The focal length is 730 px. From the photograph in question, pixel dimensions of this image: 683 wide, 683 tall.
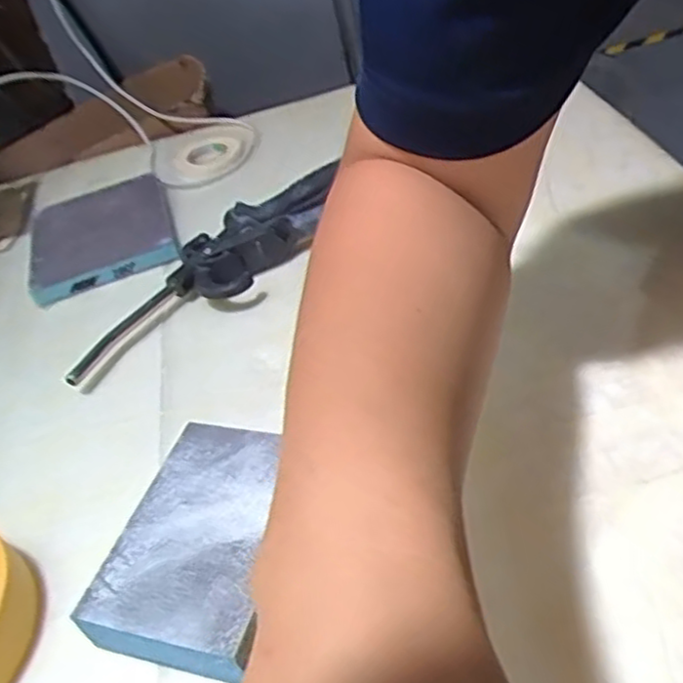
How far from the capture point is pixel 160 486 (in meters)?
0.310

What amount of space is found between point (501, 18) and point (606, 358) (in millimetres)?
183

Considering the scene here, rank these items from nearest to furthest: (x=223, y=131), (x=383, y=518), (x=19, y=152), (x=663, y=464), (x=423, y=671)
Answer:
(x=423, y=671) < (x=383, y=518) < (x=663, y=464) < (x=223, y=131) < (x=19, y=152)

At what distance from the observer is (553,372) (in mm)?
340

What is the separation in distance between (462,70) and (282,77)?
1.794 ft

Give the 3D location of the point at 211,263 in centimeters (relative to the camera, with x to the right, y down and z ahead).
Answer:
(-7.9, -4.7, 44.0)

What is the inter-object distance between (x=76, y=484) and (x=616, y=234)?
0.316 meters

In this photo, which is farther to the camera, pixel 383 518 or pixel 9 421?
pixel 9 421

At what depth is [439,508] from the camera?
0.153 meters

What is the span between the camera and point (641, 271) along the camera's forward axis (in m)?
0.381

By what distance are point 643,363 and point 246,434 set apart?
0.185m

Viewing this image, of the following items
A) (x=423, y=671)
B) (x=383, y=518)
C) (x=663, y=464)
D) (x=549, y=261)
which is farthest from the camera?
(x=549, y=261)

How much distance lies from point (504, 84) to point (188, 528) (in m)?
0.202

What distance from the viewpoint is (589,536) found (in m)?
0.279

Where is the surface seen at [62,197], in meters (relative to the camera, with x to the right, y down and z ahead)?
(-0.211, -0.109, 0.552)

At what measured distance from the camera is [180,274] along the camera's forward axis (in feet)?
1.442

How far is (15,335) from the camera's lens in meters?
0.465

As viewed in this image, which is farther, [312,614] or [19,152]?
[19,152]

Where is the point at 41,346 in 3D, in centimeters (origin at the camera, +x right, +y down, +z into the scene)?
(-18.7, 0.3, 45.3)

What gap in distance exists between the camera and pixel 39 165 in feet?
2.444

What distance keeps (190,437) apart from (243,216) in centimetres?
18.2

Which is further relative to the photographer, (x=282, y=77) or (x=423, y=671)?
(x=282, y=77)

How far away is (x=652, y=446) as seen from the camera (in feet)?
0.993
